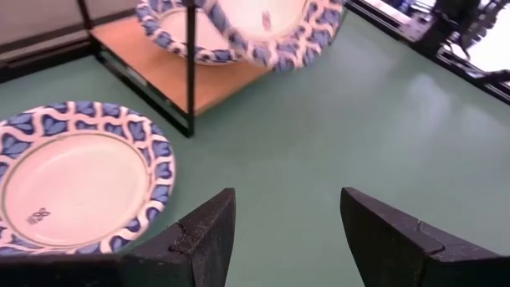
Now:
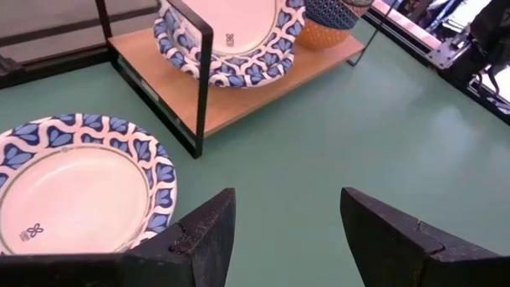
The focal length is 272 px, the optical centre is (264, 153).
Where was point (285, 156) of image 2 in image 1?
[274, 130]
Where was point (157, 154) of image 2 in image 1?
[152, 132]
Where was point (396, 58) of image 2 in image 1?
[370, 35]
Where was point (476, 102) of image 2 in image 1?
[446, 68]
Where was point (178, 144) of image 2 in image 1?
[170, 126]
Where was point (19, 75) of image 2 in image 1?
[5, 73]
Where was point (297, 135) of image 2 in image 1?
[282, 110]
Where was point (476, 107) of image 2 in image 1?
[447, 73]
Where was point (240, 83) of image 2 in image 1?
[226, 56]
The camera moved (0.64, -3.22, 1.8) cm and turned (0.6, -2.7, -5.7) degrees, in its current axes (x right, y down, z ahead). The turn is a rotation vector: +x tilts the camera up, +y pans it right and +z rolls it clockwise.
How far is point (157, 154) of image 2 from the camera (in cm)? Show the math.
Same point in image 1: (152, 132)
Lens distortion: small
Without the rotation = (152, 132) rotated by (-0.6, 2.7, 5.7) degrees = (169, 125)
Parallax in y = 125 - 154 = -29 px
Pixels from centre = 125 - 153 = -28 px
Depth = (focal length * move down - pixels from centre * move ahead) / parallax = (272 * (-3.22) - (-28) * 1.8) / (-29) = (-875.84 - (-50.4)) / (-29) = -825.44 / (-29) = 28.5 cm
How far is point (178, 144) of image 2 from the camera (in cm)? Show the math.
Same point in image 1: (170, 126)
Lens distortion: small
Without the rotation = (170, 126) rotated by (-0.6, 2.7, 5.7) degrees = (187, 121)
Parallax in y = 121 - 144 = -23 px
Pixels from centre = 121 - 153 = -32 px
Depth = (focal length * move down - pixels from centre * move ahead) / parallax = (272 * (-3.22) - (-32) * 1.8) / (-23) = (-875.84 - (-57.6)) / (-23) = -818.24 / (-23) = 35.6 cm
